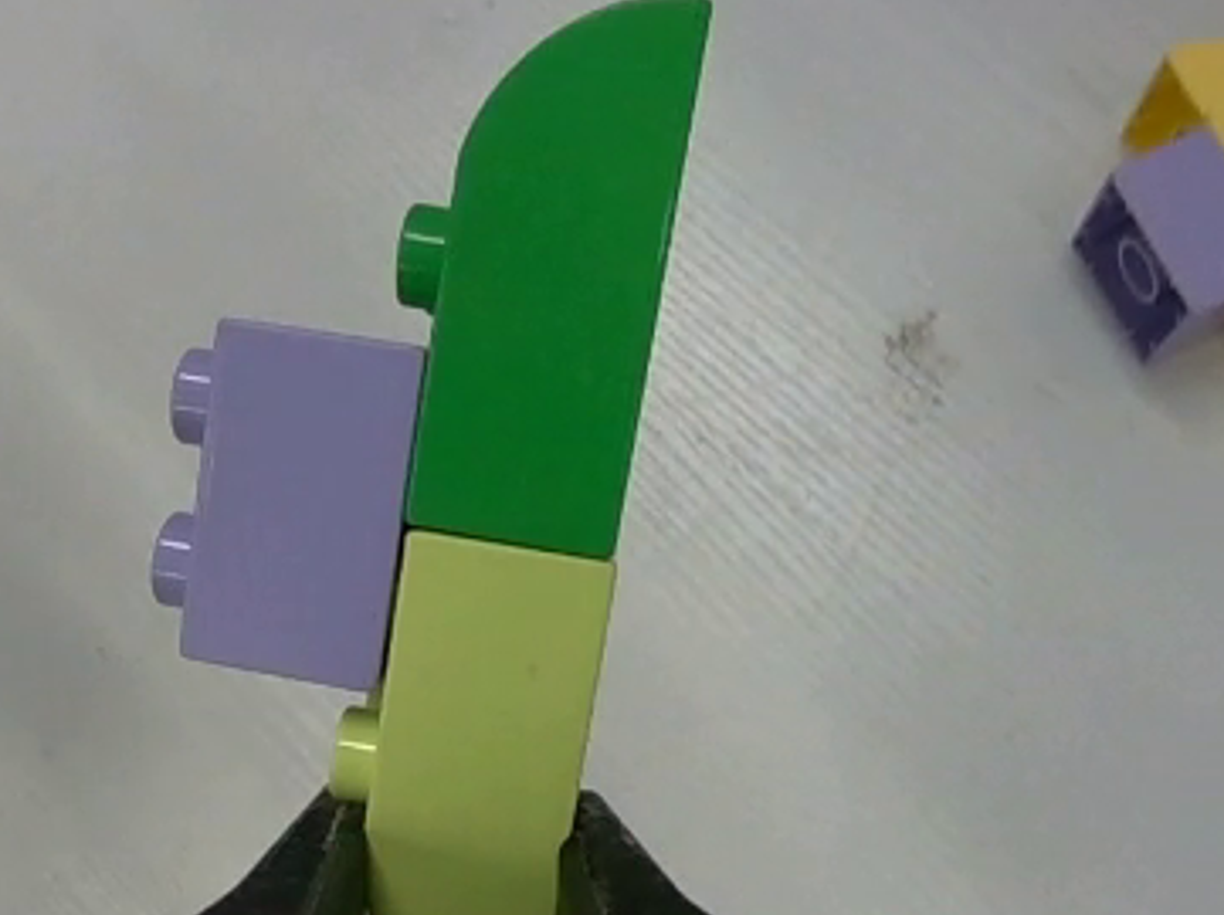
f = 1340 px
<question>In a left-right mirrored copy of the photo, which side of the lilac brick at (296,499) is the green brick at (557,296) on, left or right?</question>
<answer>Left.</answer>
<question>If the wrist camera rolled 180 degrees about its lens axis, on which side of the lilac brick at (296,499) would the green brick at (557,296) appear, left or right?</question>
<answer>Left.</answer>
